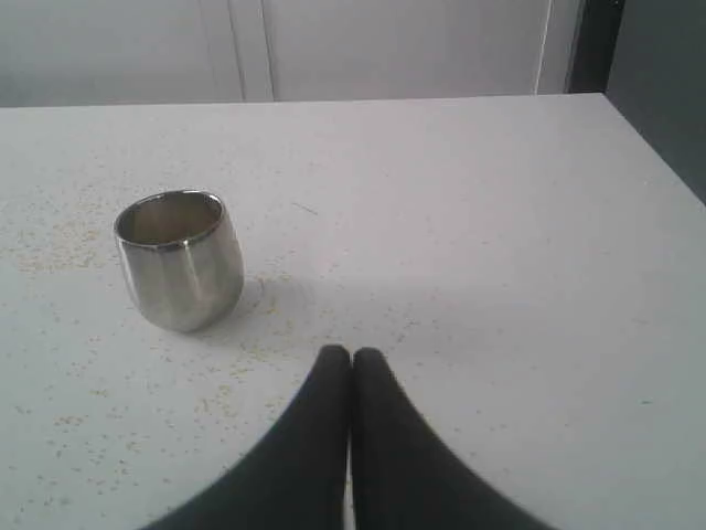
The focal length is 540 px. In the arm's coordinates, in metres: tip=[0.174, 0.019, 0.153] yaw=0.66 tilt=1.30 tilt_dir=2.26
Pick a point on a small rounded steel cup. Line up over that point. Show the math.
Small rounded steel cup: pixel (182, 260)
Where the gripper would land: below the image
Gap right in the image ≈ -0.108 m
Gap up in the image ≈ 0.179 m
Image right, in the arm's axes = (cos(yaw), sin(yaw)) = (cos(0.66), sin(0.66)) = (0.790, 0.613)
Image up, in the arm's axes = (-sin(yaw), cos(yaw)) = (-0.613, 0.790)
Move = gap right · image right + gap up · image up = -0.108 · (0.790, 0.613) + 0.179 · (-0.613, 0.790) = (-0.195, 0.075) m
Goal = tip + move = (0.174, 0.019) + (-0.195, 0.075) = (-0.021, 0.094) m
Length of the move = √((-0.195)² + 0.075²) = 0.209 m
Lined up before moving (within 0.02 m)? 0.209 ≥ 0.02, so no
